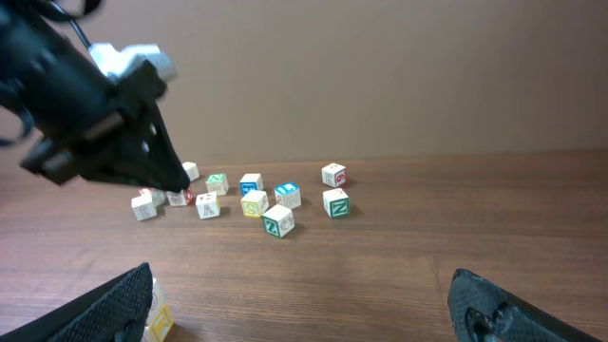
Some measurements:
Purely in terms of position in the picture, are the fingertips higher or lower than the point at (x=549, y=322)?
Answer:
higher
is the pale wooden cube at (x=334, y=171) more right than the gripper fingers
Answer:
yes
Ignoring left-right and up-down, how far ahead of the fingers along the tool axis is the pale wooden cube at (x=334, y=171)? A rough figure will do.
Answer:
40 centimeters
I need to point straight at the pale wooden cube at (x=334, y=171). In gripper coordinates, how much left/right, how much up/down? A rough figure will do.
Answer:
5 centimeters to the right / 15 centimeters down
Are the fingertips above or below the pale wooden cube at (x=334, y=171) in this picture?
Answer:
below
